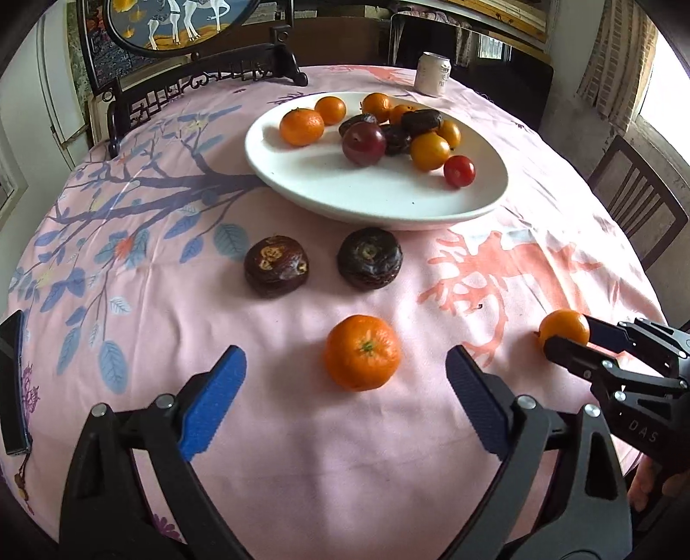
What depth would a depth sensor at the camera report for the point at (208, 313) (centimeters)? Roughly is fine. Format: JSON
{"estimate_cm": 15}
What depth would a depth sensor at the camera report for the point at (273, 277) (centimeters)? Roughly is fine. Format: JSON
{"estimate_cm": 15}
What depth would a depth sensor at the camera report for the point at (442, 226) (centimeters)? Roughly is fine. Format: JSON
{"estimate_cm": 17}
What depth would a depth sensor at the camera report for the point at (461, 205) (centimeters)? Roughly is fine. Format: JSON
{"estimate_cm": 20}
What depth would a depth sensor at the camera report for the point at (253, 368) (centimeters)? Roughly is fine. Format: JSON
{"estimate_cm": 13}
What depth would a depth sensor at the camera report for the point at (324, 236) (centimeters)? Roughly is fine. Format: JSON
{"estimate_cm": 19}
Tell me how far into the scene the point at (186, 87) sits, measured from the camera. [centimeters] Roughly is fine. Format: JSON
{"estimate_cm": 34}
